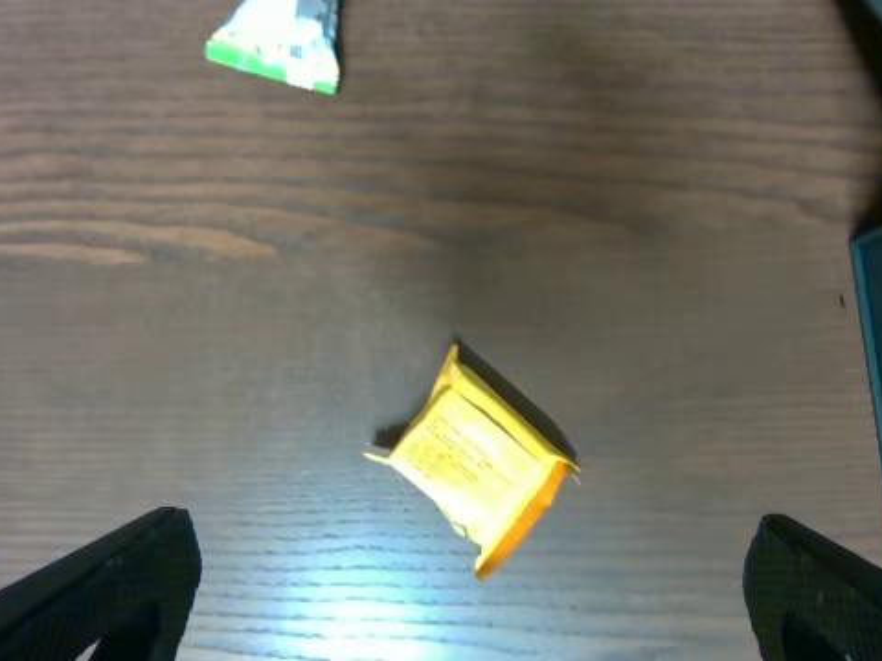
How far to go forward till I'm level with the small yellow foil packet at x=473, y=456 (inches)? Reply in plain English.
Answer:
The axial distance from the jaws to the small yellow foil packet at x=473, y=456 is 4.7 in.
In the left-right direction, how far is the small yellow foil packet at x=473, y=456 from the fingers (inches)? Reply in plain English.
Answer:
Lining my fingers up with the small yellow foil packet at x=473, y=456 takes a sideways move of 0.1 in to the right.
